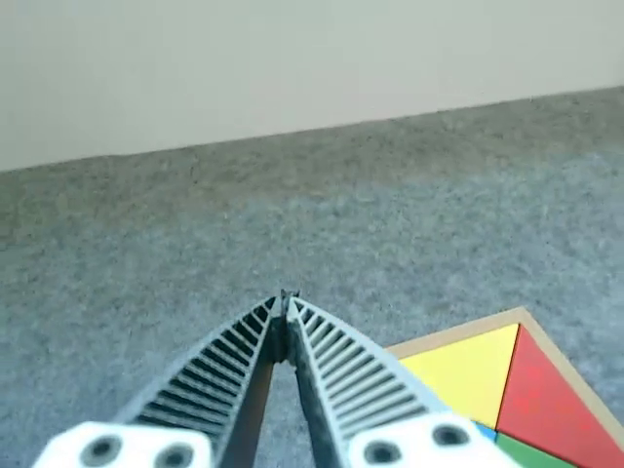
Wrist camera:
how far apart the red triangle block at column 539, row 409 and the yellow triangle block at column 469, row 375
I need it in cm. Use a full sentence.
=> A straight line from the red triangle block at column 539, row 409 to the yellow triangle block at column 469, row 375 would be 3.5 centimeters long.
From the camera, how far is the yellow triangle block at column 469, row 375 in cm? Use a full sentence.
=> Judging by eye, the yellow triangle block at column 469, row 375 is 23.7 centimeters from the camera.
